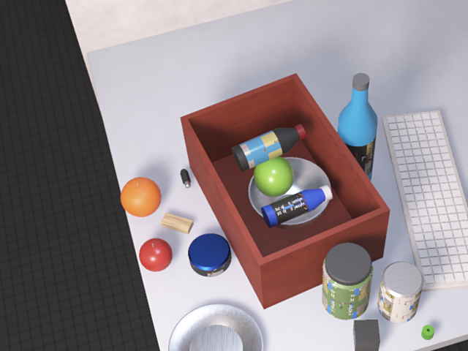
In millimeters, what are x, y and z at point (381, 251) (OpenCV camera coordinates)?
(287, 149, 1572)

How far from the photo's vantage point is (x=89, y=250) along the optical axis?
2.496 m

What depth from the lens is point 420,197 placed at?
65.01 inches

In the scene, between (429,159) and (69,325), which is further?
(69,325)

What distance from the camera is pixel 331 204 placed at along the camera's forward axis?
1673 mm

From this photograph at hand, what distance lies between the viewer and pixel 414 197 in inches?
65.13

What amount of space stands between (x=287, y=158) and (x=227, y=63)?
378 mm

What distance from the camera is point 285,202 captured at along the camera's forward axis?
5.093 feet

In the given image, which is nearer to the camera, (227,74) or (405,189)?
(405,189)

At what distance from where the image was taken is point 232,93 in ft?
6.160

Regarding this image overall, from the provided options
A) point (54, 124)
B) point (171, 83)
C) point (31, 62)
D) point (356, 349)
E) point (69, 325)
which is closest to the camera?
point (356, 349)

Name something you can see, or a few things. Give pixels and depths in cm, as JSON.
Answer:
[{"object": "keyboard", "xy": [430, 197], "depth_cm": 164.8}, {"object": "plug", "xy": [186, 178], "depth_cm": 172.2}]

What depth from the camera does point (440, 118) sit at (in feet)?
5.811

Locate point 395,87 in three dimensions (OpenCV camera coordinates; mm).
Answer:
(370, -202, 1853)

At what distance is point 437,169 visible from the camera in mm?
1689

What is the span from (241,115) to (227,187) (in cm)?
15.7

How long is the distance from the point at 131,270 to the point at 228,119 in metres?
0.919

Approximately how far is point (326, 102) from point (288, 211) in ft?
1.284
